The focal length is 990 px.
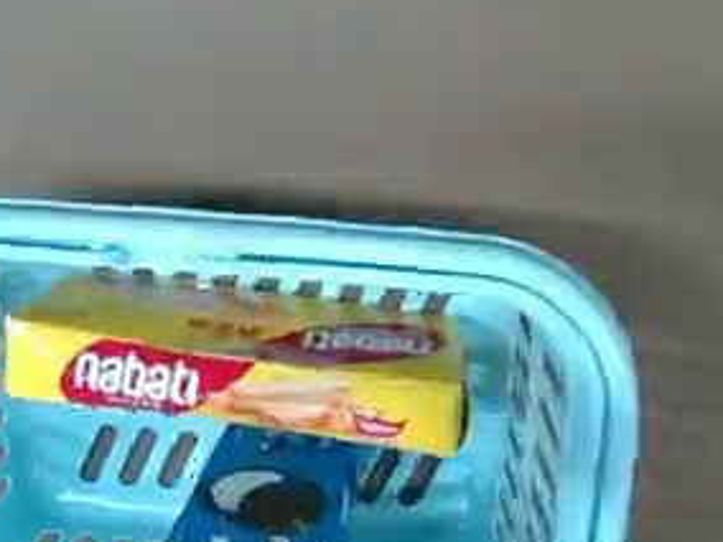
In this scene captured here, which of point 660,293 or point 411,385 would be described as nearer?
point 411,385

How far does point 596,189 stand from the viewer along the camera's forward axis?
19.08 inches

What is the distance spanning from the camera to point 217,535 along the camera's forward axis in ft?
1.291

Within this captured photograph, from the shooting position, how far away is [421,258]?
1.040ft

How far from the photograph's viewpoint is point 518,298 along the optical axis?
1.053 ft

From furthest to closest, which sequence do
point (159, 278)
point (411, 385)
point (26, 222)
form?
point (159, 278) > point (411, 385) > point (26, 222)

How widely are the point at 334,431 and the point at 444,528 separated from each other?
0.143m

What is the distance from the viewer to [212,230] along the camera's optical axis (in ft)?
1.063

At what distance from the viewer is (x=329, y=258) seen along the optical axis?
31.9 centimetres

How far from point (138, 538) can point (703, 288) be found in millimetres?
325

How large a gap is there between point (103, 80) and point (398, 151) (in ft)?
0.485

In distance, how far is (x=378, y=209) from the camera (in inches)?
19.61

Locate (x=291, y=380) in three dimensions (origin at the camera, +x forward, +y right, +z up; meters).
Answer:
(0.418, -0.029, -0.047)

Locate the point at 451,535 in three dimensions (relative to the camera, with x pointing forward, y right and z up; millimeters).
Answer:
(527, 49, -144)

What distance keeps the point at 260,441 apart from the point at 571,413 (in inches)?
7.11

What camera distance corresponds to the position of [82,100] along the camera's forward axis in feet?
1.641
